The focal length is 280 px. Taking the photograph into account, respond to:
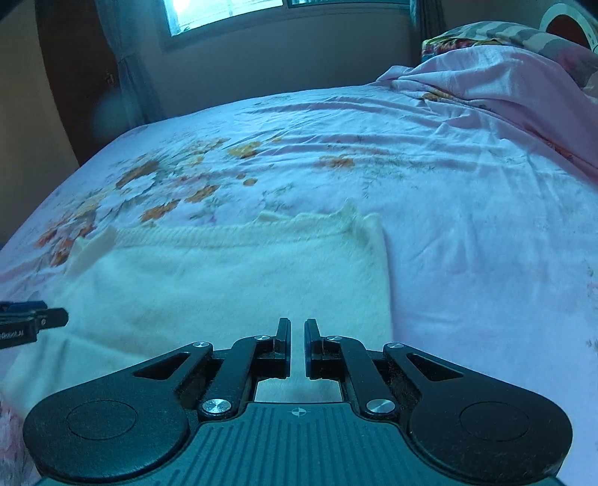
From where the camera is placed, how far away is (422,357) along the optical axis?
0.078 m

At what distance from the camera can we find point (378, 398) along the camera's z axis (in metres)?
0.058

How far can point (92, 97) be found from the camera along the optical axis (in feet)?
4.897

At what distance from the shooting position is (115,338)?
0.680ft

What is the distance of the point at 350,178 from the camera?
13.57 inches

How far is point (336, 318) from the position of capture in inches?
7.81

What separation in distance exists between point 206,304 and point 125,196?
14.45 inches

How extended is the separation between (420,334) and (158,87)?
82.08 inches

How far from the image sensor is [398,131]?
461 mm

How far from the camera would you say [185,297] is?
23.7 cm

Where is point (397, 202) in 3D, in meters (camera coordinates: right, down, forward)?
(0.108, -0.060, 0.287)

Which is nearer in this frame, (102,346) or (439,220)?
(102,346)

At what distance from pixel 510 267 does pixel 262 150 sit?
42.2cm

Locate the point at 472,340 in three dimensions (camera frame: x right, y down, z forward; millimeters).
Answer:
(124, 59, 166)

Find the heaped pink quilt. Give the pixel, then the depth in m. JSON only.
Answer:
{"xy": [504, 86], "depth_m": 0.372}

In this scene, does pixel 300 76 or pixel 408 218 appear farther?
pixel 300 76

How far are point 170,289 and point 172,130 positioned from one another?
2.626ft

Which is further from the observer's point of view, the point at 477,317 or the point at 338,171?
the point at 338,171

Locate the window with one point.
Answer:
(224, 14)
